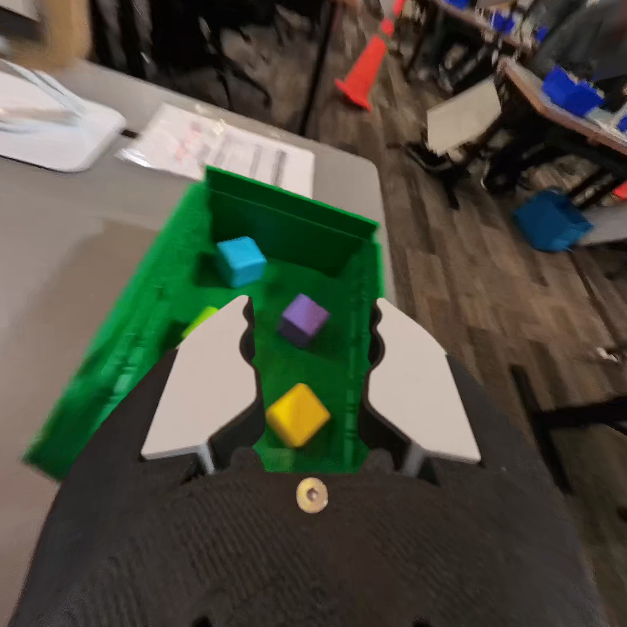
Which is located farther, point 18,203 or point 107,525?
point 18,203

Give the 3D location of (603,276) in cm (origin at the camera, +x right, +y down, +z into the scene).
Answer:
(246.9, -31.8, 223.8)

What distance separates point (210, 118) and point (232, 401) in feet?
1.987

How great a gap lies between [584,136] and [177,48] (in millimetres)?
2635

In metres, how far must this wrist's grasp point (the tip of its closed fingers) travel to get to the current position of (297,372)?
0.176

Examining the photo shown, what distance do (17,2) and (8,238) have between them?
20.6 cm

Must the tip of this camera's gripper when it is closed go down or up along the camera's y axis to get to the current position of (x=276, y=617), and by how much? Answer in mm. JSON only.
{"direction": "down", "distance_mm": 50}

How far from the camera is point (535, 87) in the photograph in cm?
156.0

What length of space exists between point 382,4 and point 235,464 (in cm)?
663.8

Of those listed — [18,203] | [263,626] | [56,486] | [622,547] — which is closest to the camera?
[263,626]

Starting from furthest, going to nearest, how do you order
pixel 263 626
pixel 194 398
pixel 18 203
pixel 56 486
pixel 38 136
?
pixel 38 136
pixel 18 203
pixel 56 486
pixel 194 398
pixel 263 626

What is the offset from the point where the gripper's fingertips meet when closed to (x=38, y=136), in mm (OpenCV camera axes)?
(-372, -233, 210)

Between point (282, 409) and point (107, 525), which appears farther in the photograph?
point (282, 409)

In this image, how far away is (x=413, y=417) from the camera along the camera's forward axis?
0.070m

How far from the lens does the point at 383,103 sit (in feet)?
8.898

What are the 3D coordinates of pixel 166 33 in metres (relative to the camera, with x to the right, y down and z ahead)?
(-0.915, -1.743, 1.635)

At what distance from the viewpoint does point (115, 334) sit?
18.4cm

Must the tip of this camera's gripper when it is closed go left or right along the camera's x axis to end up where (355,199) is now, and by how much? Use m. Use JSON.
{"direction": "right", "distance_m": 0.082}

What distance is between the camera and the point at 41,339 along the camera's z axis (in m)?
0.248

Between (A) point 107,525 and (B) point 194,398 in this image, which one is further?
(B) point 194,398

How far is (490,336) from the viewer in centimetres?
146.7

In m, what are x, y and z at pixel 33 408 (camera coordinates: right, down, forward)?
(-0.236, 0.080, 0.222)

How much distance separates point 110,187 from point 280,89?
2.499 m

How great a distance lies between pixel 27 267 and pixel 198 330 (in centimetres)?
31.3

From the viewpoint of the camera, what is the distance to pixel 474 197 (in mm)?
2254

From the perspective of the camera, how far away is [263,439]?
0.261 meters

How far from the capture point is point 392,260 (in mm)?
1541
